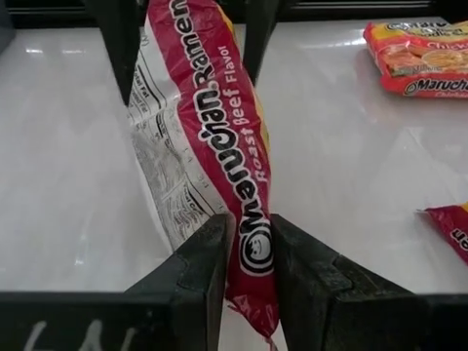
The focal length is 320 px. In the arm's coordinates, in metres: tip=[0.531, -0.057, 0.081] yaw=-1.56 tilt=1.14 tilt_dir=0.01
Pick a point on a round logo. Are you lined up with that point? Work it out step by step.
Round logo: at (253, 255)
Where the gripper would land if it went straight down: (248, 233)
Offset right in the picture ≈ 0.000 m
Offset up in the picture ≈ -0.015 m
Picture right, in the arm's axes = (cos(yaw), sin(yaw)) = (cos(-1.56), sin(-1.56)) = (0.011, -1.000)
Picture up, in the arm's axes = (-sin(yaw), cos(yaw)) = (1.000, 0.011)
Move = offset right × picture right + offset up × picture up = 0.000 × (0.011, -1.000) + (-0.015) × (1.000, 0.011) = (-0.015, 0.000) m
Goal = tip + move = (0.531, -0.057) + (-0.015, 0.000) = (0.516, -0.057) m
Distance to move = √((-0.015)² + 0.000²) = 0.015 m
Lined up (within 0.02 m)? 0.015 < 0.02, so yes
